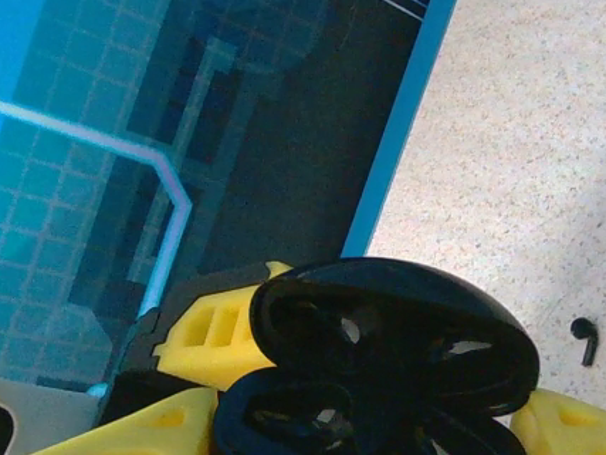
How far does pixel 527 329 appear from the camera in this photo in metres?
0.41

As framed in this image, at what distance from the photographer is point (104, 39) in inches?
24.32

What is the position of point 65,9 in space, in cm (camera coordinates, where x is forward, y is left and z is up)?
(60.1, 24.6, 22.8)

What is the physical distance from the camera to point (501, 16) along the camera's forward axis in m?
0.56

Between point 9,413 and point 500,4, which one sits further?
point 500,4

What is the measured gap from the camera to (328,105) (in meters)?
0.71

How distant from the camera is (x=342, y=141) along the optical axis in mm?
730

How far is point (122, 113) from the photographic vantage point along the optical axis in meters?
0.64

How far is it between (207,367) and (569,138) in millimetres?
396

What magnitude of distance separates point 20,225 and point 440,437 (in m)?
0.63

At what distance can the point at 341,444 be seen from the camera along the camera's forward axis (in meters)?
0.08

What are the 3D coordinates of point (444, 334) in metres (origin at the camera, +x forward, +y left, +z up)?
(0.082, -0.021, -0.016)

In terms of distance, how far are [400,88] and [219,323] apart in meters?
0.66

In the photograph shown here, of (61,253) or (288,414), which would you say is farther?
(61,253)

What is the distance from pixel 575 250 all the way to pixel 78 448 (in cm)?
39.3

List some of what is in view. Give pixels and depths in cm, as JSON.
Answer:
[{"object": "open black charging case", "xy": [383, 366], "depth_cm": 8.4}]

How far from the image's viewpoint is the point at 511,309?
0.44 metres

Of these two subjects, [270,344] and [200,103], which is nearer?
[270,344]
